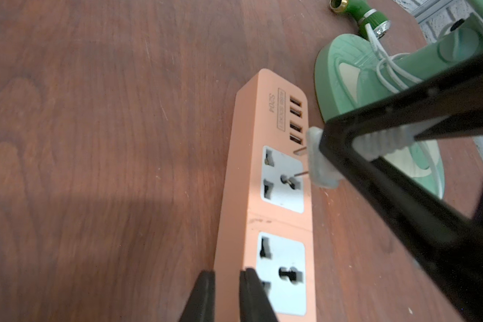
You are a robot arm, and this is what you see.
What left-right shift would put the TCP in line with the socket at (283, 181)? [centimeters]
3.2 to the right
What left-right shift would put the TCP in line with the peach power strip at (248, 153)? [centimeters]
1.1 to the right
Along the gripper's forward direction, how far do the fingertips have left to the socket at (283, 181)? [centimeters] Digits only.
5.9
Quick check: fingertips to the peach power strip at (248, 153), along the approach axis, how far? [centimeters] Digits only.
6.3
